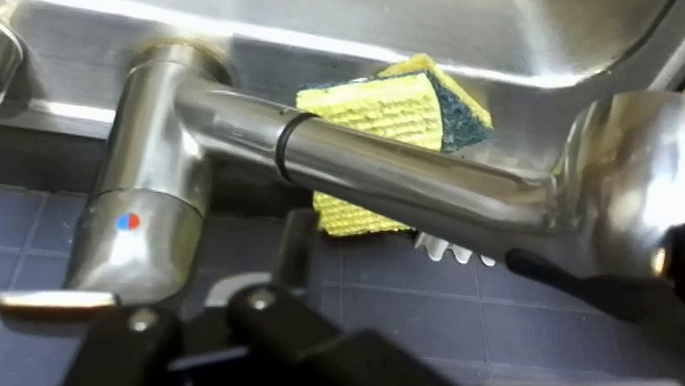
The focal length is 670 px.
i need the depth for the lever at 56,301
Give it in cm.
approx. 17.3 cm
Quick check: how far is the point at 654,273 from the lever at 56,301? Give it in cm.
approx. 15.1 cm
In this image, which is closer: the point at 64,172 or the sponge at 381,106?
the sponge at 381,106
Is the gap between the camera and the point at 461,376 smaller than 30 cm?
no
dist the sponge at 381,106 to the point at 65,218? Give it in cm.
approx. 22.6 cm
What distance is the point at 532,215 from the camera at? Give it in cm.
approx. 19.7 cm
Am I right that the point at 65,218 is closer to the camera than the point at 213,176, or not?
no
